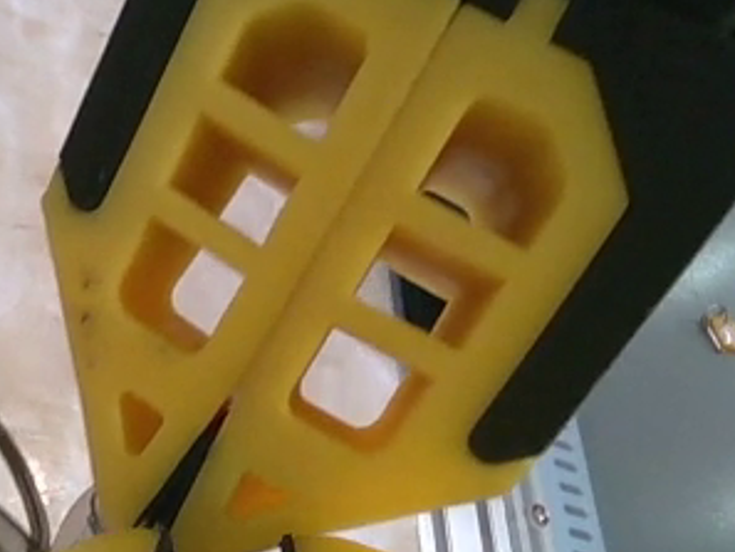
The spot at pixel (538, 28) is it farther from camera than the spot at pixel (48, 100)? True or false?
false
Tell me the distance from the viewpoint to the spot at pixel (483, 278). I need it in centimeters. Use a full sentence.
The camera sees the spot at pixel (483, 278) at a depth of 8.5 cm.
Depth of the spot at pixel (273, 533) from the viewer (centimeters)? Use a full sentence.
The camera depth at the spot at pixel (273, 533) is 9.4 cm.
